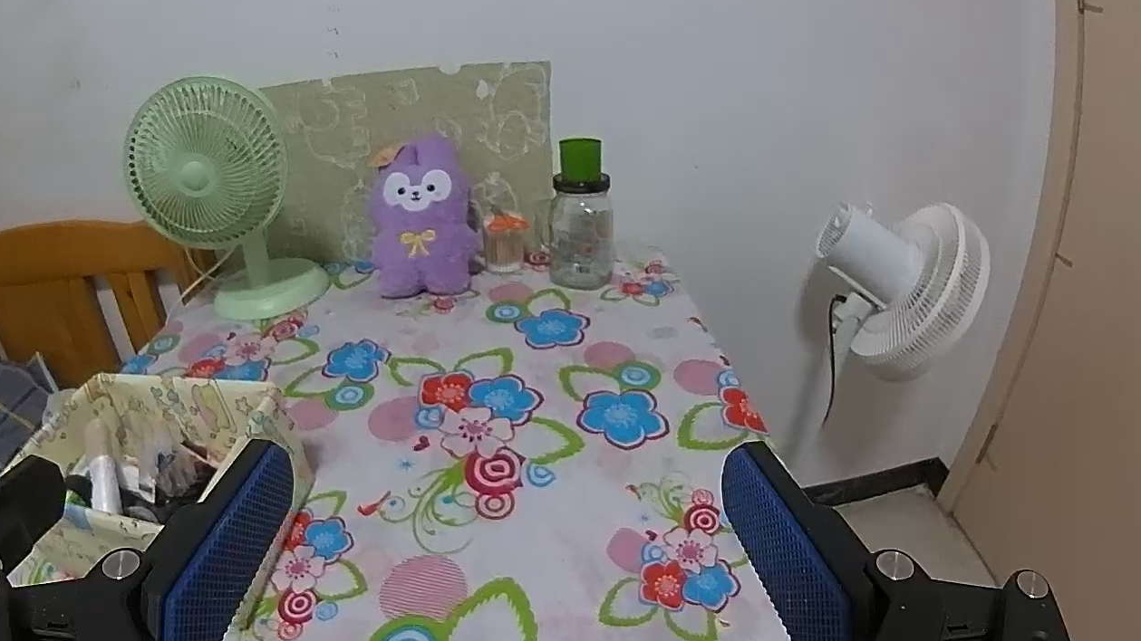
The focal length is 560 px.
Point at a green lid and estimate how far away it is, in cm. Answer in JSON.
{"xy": [578, 151], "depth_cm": 65.1}
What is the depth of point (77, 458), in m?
0.340
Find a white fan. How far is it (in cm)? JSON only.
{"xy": [915, 273], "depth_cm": 64.8}
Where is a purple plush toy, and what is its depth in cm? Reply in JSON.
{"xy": [427, 245], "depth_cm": 69.9}
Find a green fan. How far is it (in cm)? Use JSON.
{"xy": [205, 159], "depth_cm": 55.3}
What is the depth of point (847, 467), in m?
1.083
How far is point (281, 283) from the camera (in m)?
0.727
